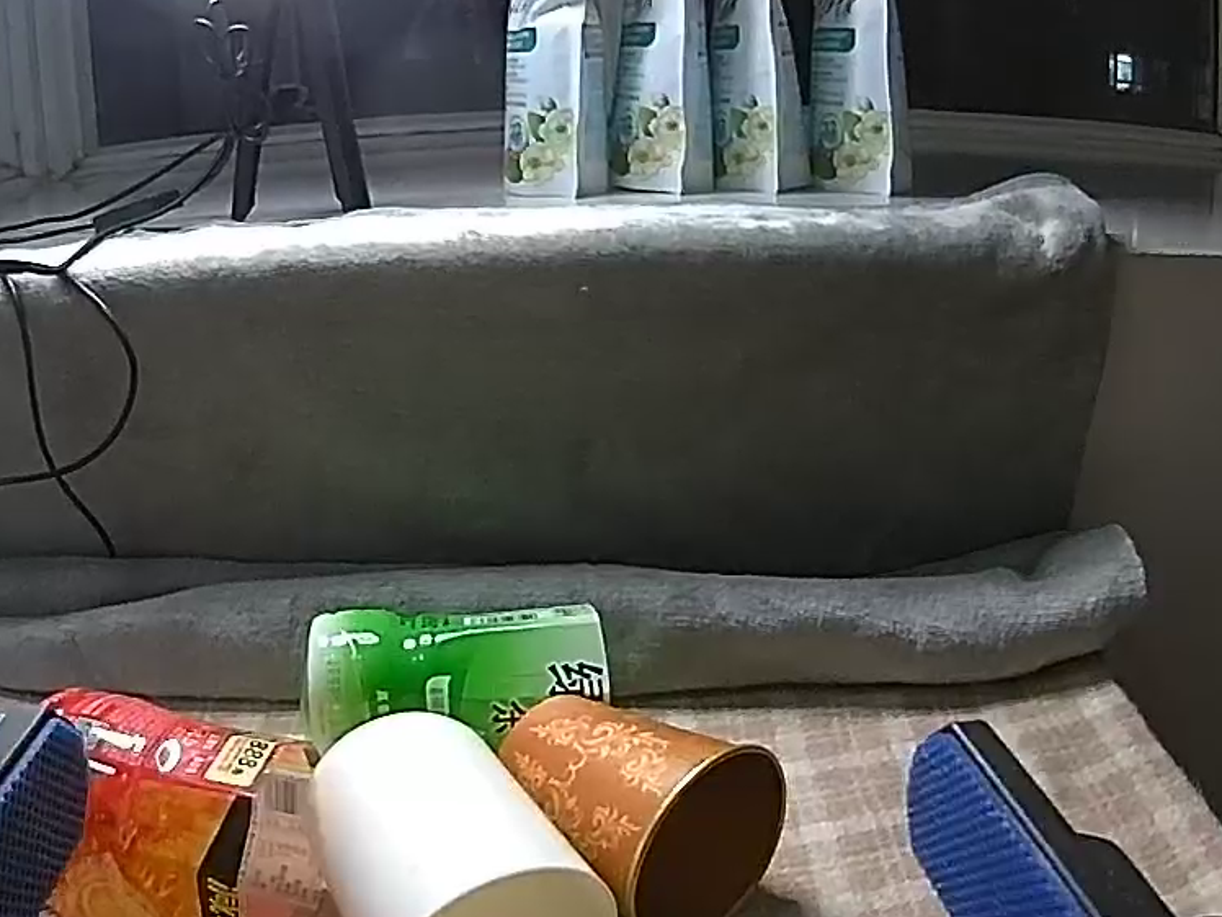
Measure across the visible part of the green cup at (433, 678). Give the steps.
Real size ~ 11.8 cm
Opposite edges: (301, 681), (608, 676)
Size in pixels = sqrt((608 - 301)**2 + (681 - 676)**2) = 307 px
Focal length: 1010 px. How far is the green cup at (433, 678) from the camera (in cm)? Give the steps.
Depth = focal length * real size / size in pixels = 1010 * 11.8 / 307 = 38.8 cm
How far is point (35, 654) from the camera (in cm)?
45.1
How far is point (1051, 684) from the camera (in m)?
0.406
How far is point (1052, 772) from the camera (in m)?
0.354
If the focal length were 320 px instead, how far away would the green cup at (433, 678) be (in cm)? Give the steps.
Depth = focal length * real size / size in pixels = 320 * 11.8 / 307 = 12.3 cm
